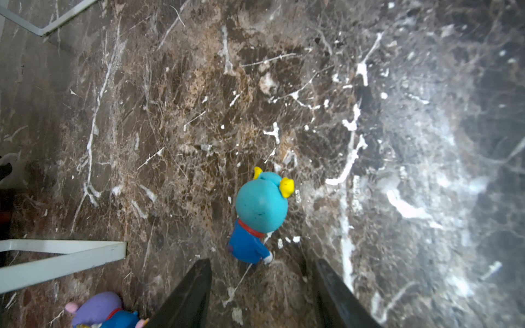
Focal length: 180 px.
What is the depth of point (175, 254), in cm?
14.0
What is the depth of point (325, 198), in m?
0.11
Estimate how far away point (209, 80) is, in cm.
15.1
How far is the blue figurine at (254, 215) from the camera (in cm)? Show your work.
True size ≈ 2.5 cm
Opposite edges: (236, 209), (281, 224)
Apparent size = √((281 − 236)² + (224 − 209)²) = 47 px
Distance = focal length × true size / apparent size = 180 × 2.5 / 47 = 9.6 cm
